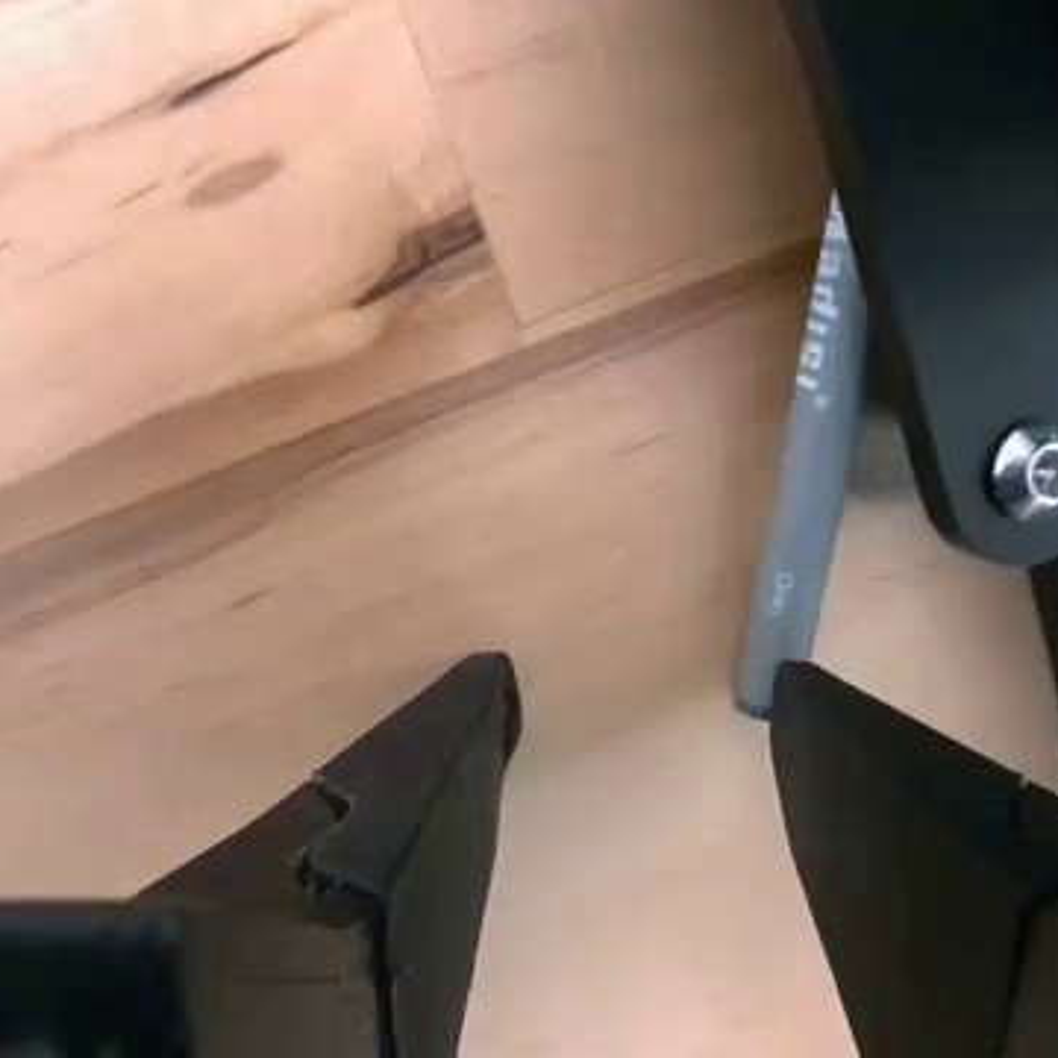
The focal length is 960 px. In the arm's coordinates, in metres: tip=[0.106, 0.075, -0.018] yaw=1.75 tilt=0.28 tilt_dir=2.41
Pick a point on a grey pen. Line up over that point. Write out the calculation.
Grey pen: pixel (797, 474)
Going straight down, the gripper lands at: (643, 694)
Offset right in the picture ≈ 0.016 m
Offset up in the picture ≈ 0.026 m
Picture right, in the arm's axes = (cos(yaw), sin(yaw)) = (cos(1.75), sin(1.75)) = (-0.178, 0.984)
Picture up, in the arm's axes = (-sin(yaw), cos(yaw)) = (-0.984, -0.178)
Move = offset right × picture right + offset up × picture up = 0.016 × (-0.178, 0.984) + 0.026 × (-0.984, -0.178) = (-0.028, 0.011) m
Target = tip + move = (0.106, 0.075) + (-0.028, 0.011) = (0.078, 0.086) m
Distance to move = √((-0.028)² + 0.011²) = 0.030 m
Lined up before the move (within 0.02 m)? 0.030 ≥ 0.02, so no
